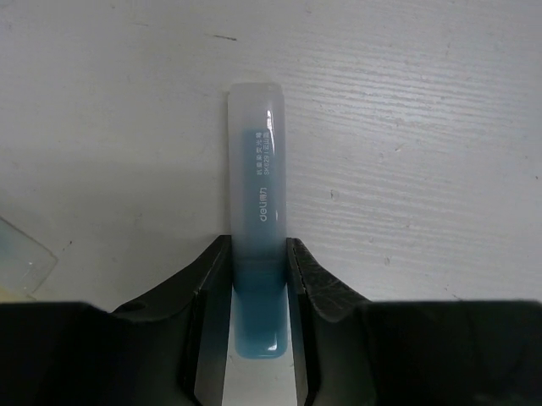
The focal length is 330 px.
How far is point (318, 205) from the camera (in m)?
0.151
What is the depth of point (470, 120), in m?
0.147
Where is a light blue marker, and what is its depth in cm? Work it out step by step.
Position in the image: (255, 103)
Endpoints: (255, 83), (262, 357)
Size in the image = sqrt((262 - 255)**2 + (357 - 83)**2) = 274 px
True size ~ 11.6 cm
Depth = focal length * true size / size in the image = 330 * 11.6 / 274 = 14.0 cm
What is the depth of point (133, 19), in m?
0.136
